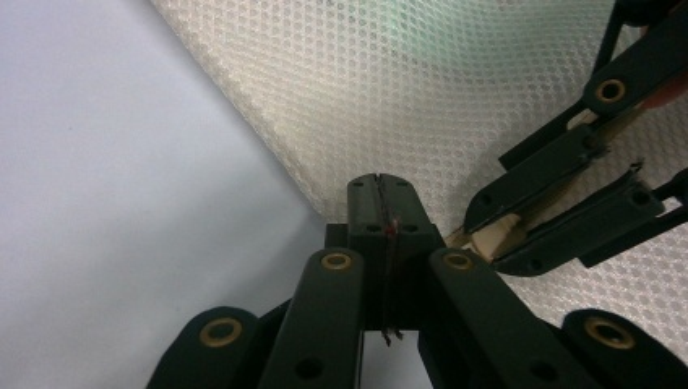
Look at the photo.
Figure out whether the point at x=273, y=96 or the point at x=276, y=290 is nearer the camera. the point at x=276, y=290
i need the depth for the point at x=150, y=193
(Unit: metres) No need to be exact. about 0.11 m
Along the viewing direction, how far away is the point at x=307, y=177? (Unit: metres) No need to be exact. about 0.12 m
